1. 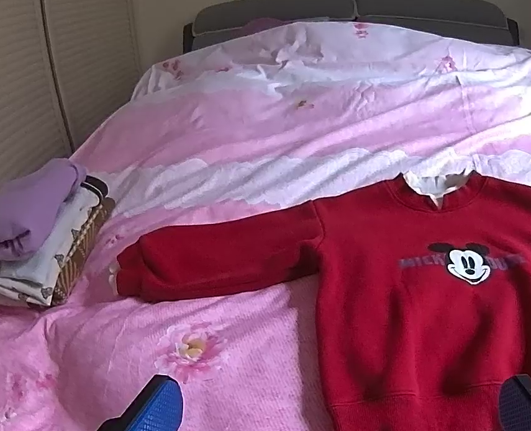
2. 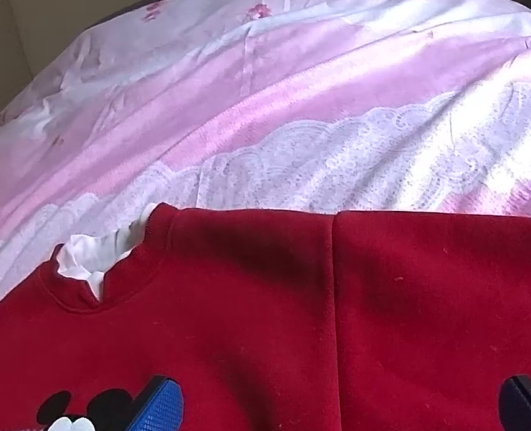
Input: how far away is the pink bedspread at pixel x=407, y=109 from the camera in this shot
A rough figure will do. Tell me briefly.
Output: 302 mm, roughly.
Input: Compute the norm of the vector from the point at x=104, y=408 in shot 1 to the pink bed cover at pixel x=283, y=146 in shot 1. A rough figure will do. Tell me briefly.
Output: Best guess: 523 mm.
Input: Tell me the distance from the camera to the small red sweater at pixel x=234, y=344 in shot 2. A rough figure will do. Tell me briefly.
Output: Looks like 203 mm.
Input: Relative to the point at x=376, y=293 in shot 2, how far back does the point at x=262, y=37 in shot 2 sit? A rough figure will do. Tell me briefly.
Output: 300 mm, approximately.
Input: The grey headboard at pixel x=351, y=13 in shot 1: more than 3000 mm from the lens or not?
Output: Nope.
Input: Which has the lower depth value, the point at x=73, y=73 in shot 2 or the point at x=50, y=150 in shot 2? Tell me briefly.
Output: That would be the point at x=50, y=150 in shot 2.
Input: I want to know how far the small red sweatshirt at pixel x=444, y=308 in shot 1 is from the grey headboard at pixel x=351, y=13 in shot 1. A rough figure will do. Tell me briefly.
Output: Around 1936 mm, point to point.
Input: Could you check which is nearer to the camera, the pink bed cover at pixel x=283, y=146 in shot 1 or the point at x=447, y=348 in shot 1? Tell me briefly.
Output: Pretty sure it's the point at x=447, y=348 in shot 1.
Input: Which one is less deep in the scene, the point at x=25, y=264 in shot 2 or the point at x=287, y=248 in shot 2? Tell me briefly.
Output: The point at x=287, y=248 in shot 2.
